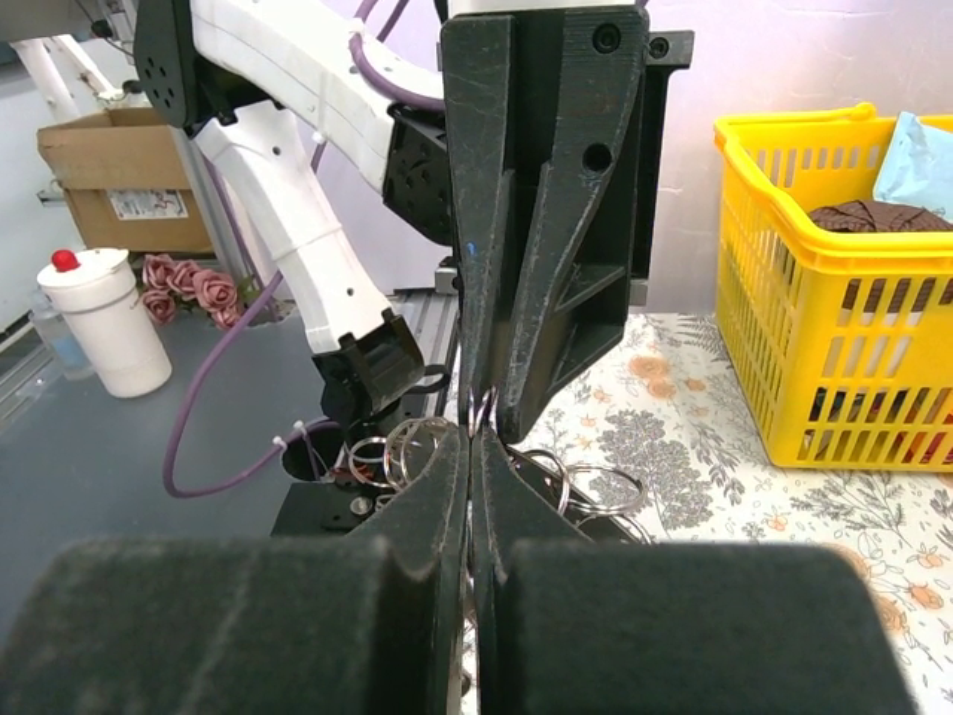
> How long is the white bottle at (x=87, y=283), measured along its longest visible side?
roughly 0.172 m
